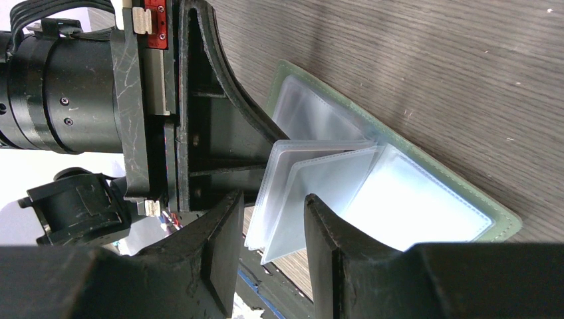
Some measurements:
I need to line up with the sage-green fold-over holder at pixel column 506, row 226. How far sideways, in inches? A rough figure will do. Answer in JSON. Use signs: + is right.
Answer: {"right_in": 4}
